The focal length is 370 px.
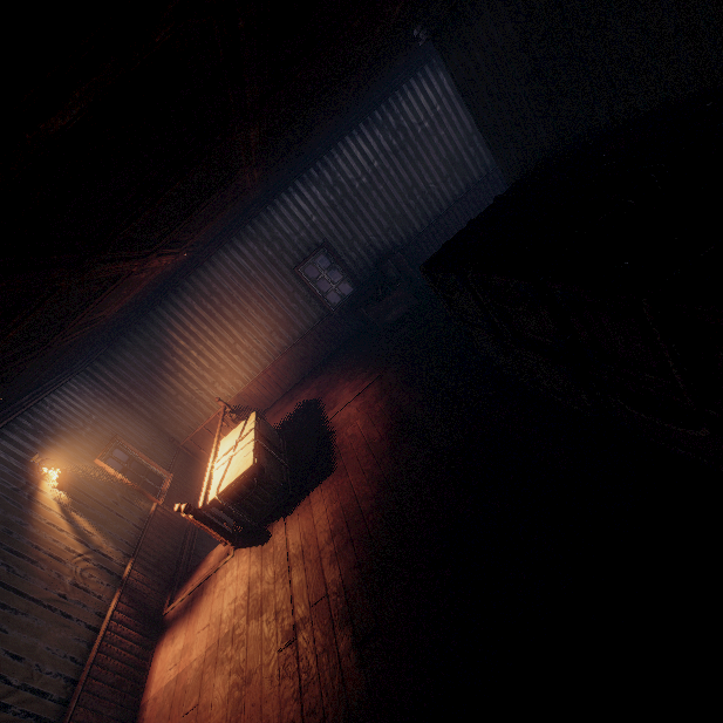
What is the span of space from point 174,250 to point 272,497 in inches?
165

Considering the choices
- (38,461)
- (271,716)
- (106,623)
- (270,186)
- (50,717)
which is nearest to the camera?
(271,716)

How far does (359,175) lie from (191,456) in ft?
27.7

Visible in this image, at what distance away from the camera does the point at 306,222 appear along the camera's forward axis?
9.16 meters

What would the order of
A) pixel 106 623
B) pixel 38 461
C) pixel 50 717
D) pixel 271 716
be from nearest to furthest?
pixel 271 716 < pixel 50 717 < pixel 106 623 < pixel 38 461

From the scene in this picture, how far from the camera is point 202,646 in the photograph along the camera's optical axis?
4.92 metres

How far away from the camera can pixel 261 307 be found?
9.48 metres

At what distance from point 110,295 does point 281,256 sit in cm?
491

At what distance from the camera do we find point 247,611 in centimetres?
485

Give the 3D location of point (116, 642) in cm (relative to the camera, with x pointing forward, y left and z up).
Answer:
(515, 343, -393)

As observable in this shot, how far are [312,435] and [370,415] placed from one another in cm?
152

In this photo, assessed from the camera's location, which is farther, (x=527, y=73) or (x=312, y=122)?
(x=312, y=122)

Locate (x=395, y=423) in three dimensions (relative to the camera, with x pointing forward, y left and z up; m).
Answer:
(5.83, -0.52, -0.97)

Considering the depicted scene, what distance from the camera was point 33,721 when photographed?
3.95 m

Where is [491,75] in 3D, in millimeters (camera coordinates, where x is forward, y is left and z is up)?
(4857, -1654, 3651)

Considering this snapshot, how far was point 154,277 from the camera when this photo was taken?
6355 mm

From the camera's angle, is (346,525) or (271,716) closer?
(271,716)

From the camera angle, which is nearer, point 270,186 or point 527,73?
point 527,73

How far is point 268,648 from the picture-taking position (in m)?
4.18

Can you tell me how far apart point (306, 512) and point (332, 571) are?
1.29m

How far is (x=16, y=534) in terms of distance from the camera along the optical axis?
5138 mm

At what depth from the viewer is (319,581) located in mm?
4440

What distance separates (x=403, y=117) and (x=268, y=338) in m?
6.27
